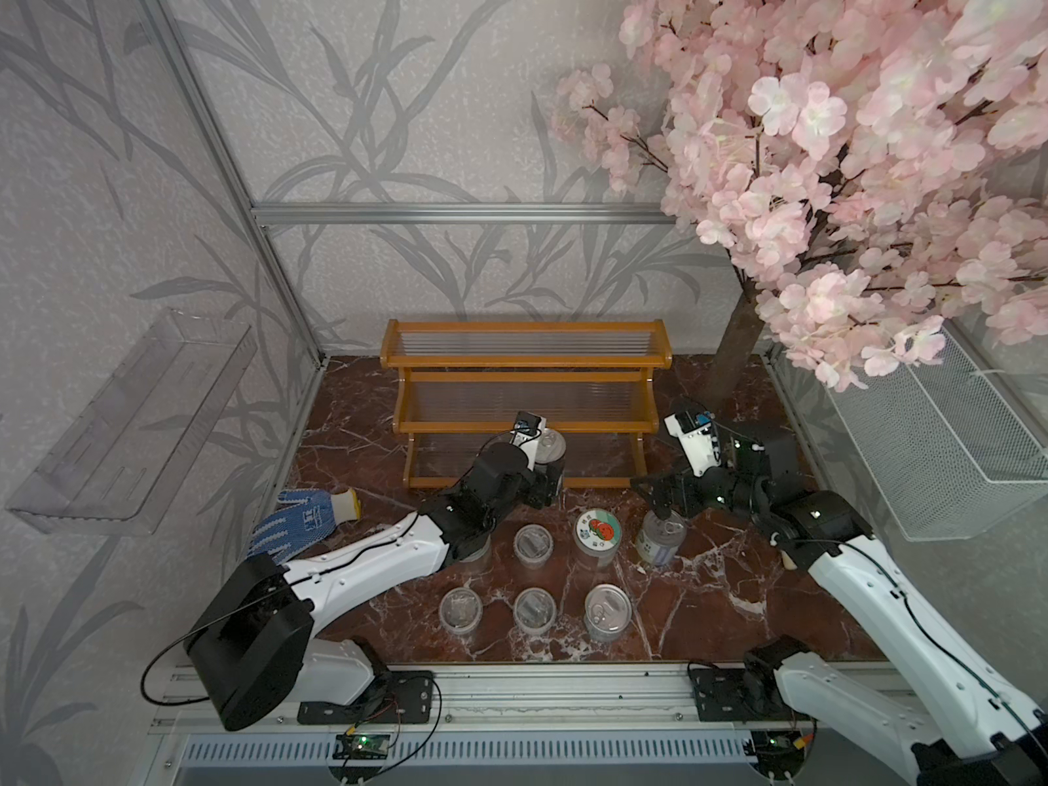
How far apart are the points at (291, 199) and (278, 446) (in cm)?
53.9
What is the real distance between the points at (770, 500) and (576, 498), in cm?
46.5
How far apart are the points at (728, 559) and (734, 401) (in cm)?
39.2
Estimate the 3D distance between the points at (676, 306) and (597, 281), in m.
0.214
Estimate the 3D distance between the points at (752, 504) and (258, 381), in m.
0.968
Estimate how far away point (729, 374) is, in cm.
91.9
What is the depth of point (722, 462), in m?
0.693
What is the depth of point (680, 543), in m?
0.843
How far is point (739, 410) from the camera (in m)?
1.121
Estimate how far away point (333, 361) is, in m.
1.226
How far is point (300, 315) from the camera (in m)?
1.147
